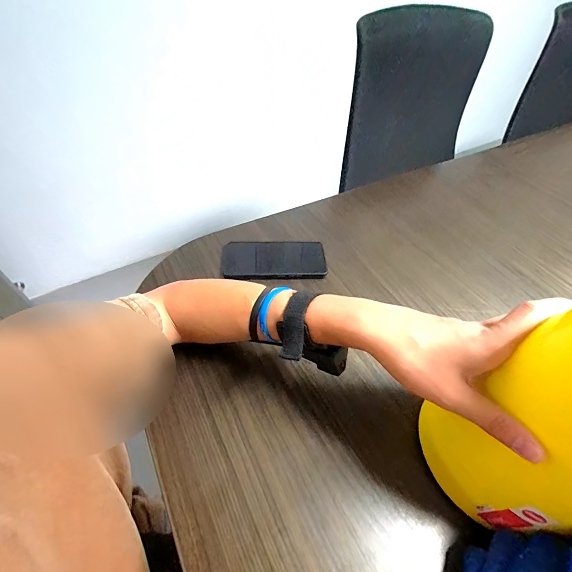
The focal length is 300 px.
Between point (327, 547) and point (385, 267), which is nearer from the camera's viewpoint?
point (327, 547)

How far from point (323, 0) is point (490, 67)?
734mm

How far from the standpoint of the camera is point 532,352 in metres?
0.222

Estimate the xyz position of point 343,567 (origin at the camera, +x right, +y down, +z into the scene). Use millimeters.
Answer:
(52, 251, 270)

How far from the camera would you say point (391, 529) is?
11.39 inches

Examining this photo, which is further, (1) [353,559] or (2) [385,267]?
(2) [385,267]

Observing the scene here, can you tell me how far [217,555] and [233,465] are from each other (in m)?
0.071

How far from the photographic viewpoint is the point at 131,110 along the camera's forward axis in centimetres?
18.9

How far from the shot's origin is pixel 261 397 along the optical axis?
1.170ft

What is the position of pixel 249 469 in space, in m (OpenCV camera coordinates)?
(-0.038, 0.192, 0.316)

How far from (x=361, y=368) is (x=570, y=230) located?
51.0 cm

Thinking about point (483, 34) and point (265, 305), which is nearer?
point (265, 305)

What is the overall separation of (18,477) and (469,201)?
2.453 feet

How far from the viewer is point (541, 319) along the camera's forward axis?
23.2 cm

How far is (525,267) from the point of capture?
20.15 inches

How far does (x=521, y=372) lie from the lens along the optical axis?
0.224 m

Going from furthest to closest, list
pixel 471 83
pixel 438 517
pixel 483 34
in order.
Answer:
pixel 471 83 → pixel 483 34 → pixel 438 517

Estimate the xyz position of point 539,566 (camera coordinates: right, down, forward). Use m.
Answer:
(0.197, 0.217, 0.234)

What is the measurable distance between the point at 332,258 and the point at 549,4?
1.048m

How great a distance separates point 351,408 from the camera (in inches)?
14.01

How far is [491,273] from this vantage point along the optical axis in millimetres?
515

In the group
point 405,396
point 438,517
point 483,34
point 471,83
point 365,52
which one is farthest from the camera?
point 471,83

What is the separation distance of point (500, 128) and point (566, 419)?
1215 millimetres
